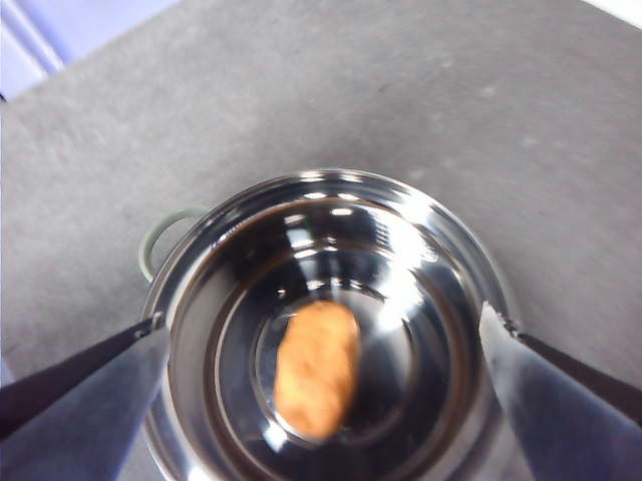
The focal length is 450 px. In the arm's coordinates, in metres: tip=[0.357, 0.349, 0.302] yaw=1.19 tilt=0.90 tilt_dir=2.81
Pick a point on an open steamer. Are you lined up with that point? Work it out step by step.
Open steamer: pixel (401, 242)
Going straight down, the gripper lands at: (342, 423)
Error right in the image ≈ 0.045 m
Error up in the image ≈ 0.119 m
Image right, in the arm's axes = (cos(yaw), sin(yaw)) = (cos(1.19), sin(1.19)) = (0.372, 0.928)
Image up, in the arm's axes = (-sin(yaw), cos(yaw)) = (-0.928, 0.372)
Move = error right * image right + error up * image up = 0.045 * (0.372, 0.928) + 0.119 * (-0.928, 0.372) = (-0.094, 0.086) m
New position = tip + move = (0.357, 0.349) + (-0.094, 0.086) = (0.263, 0.435) m
Length of the move = sqrt((-0.094)^2 + 0.086^2) = 0.127 m
Lined up (within 0.02 m)? 0.127 >= 0.02, so no
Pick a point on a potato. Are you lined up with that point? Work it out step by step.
Potato: pixel (318, 366)
Going straight down, the gripper lands at: (342, 423)
Error right in the image ≈ -0.016 m
Error up in the image ≈ 0.032 m
Image right, in the arm's axes = (cos(yaw), sin(yaw)) = (cos(1.19), sin(1.19)) = (0.372, 0.928)
Image up, in the arm's axes = (-sin(yaw), cos(yaw)) = (-0.928, 0.372)
Move = error right * image right + error up * image up = -0.016 * (0.372, 0.928) + 0.032 * (-0.928, 0.372) = (-0.036, -0.003) m
New position = tip + move = (0.357, 0.349) + (-0.036, -0.003) = (0.321, 0.346) m
Length of the move = sqrt((-0.036)^2 + (-0.003)^2) = 0.036 m
Lined up (within 0.02 m)? 0.036 >= 0.02, so no
